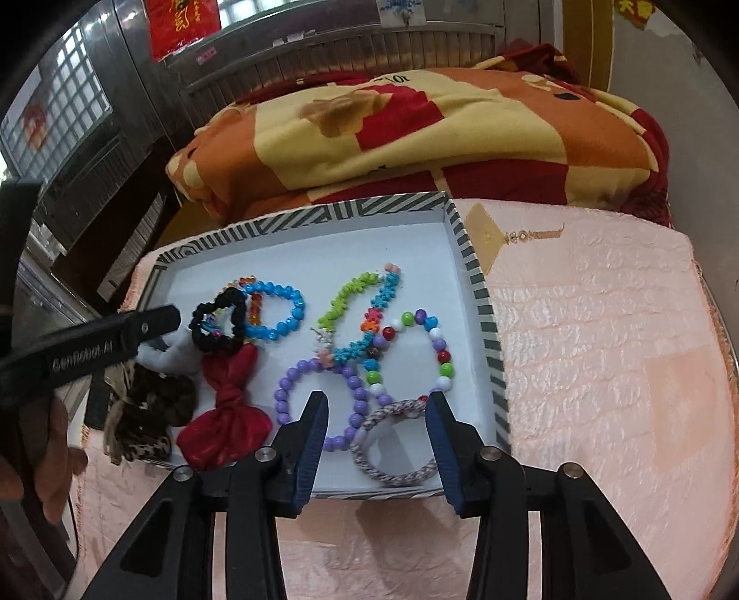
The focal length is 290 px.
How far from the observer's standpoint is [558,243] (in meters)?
0.220

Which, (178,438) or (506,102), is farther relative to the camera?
(506,102)

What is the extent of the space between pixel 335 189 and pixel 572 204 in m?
0.259

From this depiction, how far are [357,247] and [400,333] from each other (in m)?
0.094

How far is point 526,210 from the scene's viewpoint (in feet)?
0.765

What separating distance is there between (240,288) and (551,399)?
0.278 metres

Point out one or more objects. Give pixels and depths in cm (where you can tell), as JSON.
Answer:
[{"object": "tray", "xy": [475, 277], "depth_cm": 18.5}, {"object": "multicolour bead bracelet", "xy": [428, 346]}, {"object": "blue bracelet", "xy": [276, 308]}, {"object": "purple bead bracelet", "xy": [360, 394]}, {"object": "pink cloth", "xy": [601, 346], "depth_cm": 17.7}, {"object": "leopard scrunchie", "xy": [148, 415], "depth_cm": 17.9}]

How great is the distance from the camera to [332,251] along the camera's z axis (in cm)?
25.3

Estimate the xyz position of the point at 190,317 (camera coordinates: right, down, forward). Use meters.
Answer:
(-0.187, -0.010, 0.248)

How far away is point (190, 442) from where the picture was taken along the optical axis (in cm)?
15.9

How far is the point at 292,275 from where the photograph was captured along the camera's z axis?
0.248 m

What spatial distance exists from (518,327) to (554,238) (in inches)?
4.22

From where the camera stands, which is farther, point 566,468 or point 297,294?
point 297,294

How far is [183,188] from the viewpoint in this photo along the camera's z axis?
249 millimetres

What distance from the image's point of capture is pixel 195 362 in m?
0.205

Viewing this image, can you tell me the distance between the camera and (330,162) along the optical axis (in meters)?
0.240

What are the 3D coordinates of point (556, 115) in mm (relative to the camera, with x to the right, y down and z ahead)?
(173, -200, 169)

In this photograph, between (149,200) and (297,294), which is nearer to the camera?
(297,294)
